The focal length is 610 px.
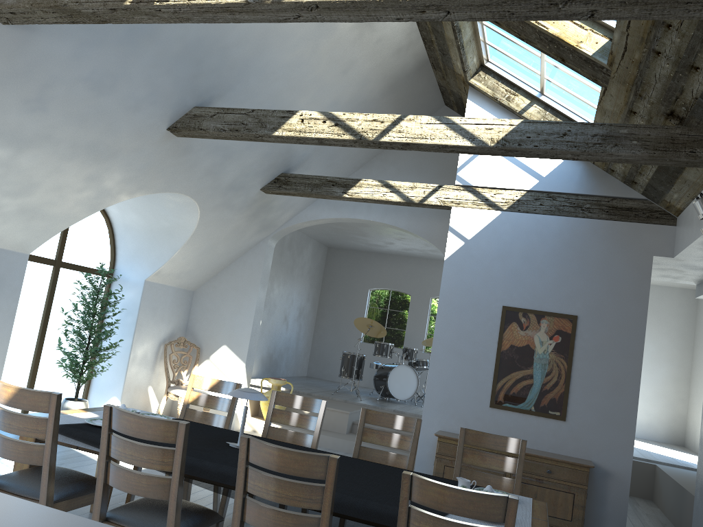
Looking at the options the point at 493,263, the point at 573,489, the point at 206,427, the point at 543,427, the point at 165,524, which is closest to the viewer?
the point at 165,524

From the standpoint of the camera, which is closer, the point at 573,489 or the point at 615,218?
the point at 573,489

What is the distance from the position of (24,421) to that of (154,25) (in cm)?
292

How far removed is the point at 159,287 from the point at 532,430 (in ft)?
16.3

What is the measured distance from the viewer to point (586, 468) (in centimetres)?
556

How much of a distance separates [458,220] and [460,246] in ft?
0.95

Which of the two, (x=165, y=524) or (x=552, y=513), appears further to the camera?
(x=552, y=513)

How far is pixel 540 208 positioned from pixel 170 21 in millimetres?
4293

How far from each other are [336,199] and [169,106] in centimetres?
247

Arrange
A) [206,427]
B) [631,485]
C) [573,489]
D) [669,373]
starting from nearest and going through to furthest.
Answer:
[206,427] → [573,489] → [631,485] → [669,373]

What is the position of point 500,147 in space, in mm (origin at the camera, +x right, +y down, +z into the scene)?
(1131, -881, 4610)

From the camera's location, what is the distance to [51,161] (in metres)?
5.08

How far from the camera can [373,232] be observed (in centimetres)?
1112

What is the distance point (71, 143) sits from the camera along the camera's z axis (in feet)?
16.5

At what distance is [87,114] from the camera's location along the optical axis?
191 inches

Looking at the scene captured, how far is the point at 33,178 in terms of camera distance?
5133 millimetres

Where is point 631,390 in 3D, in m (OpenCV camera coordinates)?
(2.69, 1.22, 5.86)

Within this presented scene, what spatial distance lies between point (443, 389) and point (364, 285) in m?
7.25

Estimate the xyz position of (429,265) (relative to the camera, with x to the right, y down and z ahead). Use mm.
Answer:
(1687, 37, 13181)

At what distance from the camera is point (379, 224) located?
27.4 ft

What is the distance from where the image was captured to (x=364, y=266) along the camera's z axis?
44.6 feet

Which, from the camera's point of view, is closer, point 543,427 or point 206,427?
point 206,427

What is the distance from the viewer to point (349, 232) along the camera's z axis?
1145 centimetres
